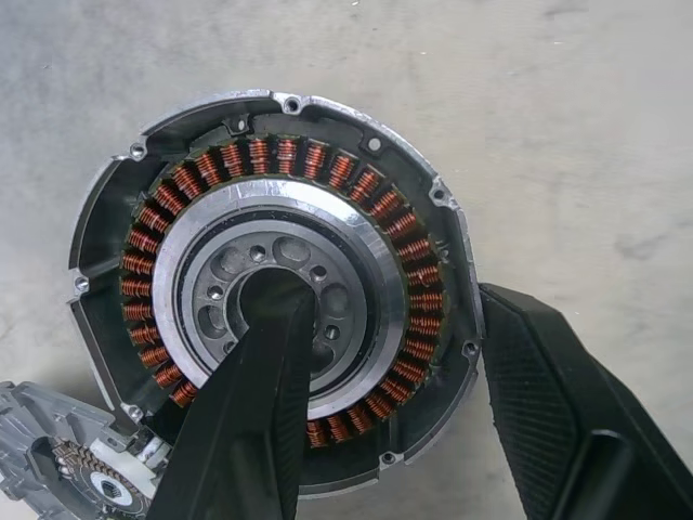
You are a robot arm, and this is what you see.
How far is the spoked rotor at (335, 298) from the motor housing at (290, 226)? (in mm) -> 20
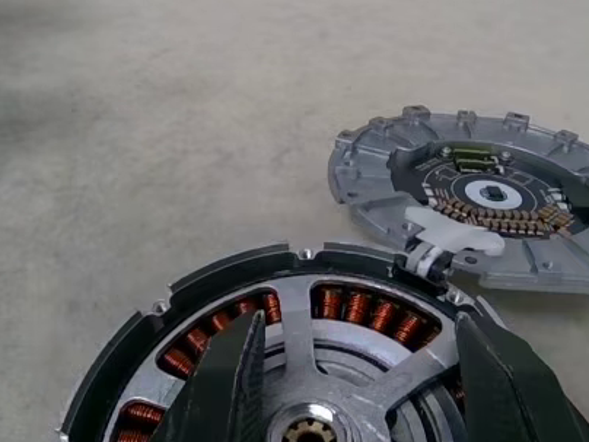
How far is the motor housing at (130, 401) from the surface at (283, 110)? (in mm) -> 130
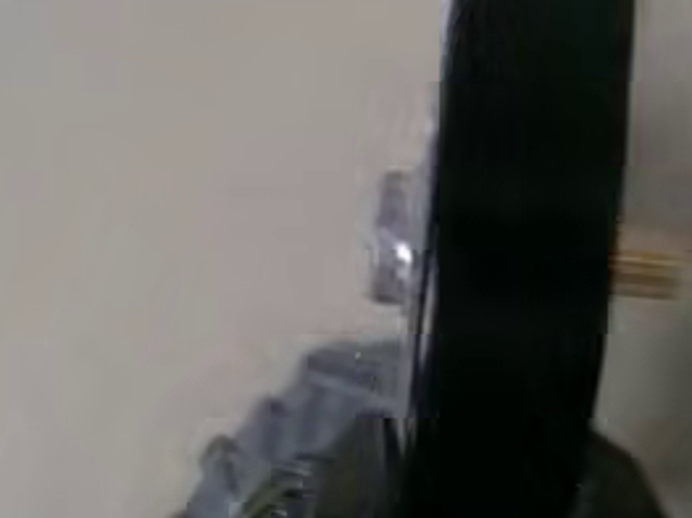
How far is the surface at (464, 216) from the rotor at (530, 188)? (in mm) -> 5
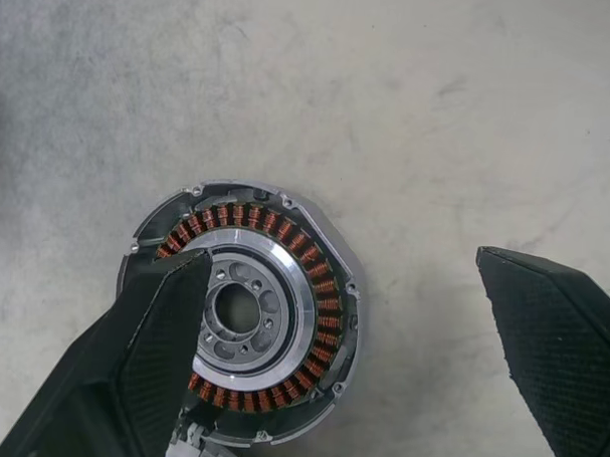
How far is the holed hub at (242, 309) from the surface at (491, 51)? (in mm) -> 120
